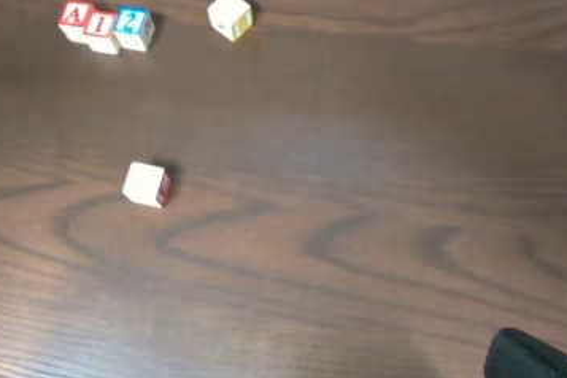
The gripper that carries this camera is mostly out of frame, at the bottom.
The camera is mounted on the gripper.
you're the gripper. is the cube @ (x=229, y=11) less than 92 cm from your fingertips? Answer: yes
